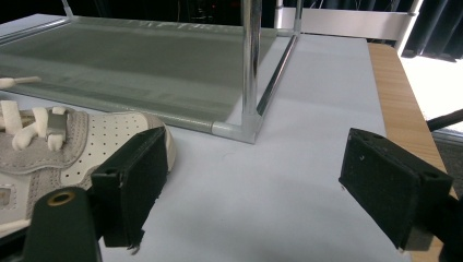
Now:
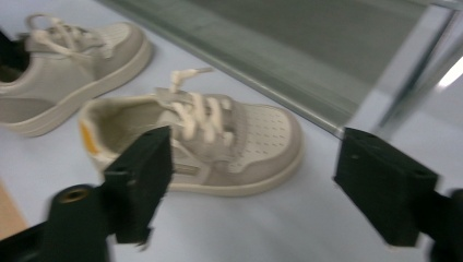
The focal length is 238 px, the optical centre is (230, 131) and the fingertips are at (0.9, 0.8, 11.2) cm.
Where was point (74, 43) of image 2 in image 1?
out of view
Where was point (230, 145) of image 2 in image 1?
[59, 149]
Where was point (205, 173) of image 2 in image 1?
[25, 195]
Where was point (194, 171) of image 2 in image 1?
[3, 197]
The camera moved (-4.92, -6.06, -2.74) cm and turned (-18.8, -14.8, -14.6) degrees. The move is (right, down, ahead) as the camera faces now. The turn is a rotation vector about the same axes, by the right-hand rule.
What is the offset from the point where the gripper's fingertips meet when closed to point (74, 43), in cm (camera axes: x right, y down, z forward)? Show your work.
Same point in image 1: out of view, so can't triangulate
Estimated depth ≈ 20.7 cm
Right of the camera ≈ -13.7 cm
Down from the camera ≈ -7.8 cm
From the fingertips = (right, down, depth) - fingertips = (-13.7, -7.8, 20.7) - (0.9, 0.8, 11.2) = (-14.6, -8.6, 9.5) cm
Between the fingers? no
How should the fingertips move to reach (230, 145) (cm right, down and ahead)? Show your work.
Same point in image 1: (59, 149)
Lens distortion: small
Corrected for the turn = (59, 149) rotated by (18.8, 14.8, 14.6) degrees = (143, 39)
Disparity in y = 39 - 145 = -106 px
Pixels from centre = 39 - 131 = -92 px
Depth = (focal length · move down - pixels from centre · move ahead) / disparity = (238 · (-6.06) - (-92) · (-2.74)) / (-106) = (-1442.28 - 252.08) / (-106) = -1694.36 / (-106) = 16.0 cm
Right of the camera = (x - centre x) · depth / focal length = (230 - 230) · 16.0 / 238 = 0.0 cm
Down from the camera = (y - centre y) · depth / focal length = (145 - 131) · 16.0 / 238 = 0.9 cm
From the fingertips = (right, down, depth) - fingertips = (0.0, 0.9, 16.0) - (0.9, 0.8, 11.2) = (-0.9, 0.1, 4.8) cm
Between the fingers? no
